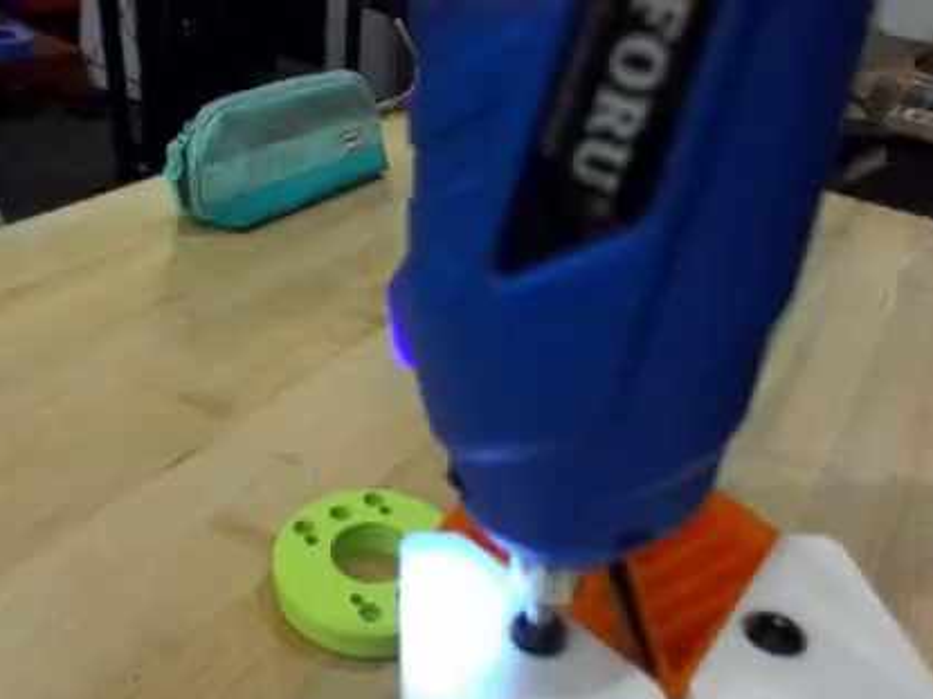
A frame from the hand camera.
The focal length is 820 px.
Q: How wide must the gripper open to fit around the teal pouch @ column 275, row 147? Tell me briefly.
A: Best guess: 9.4 centimetres.
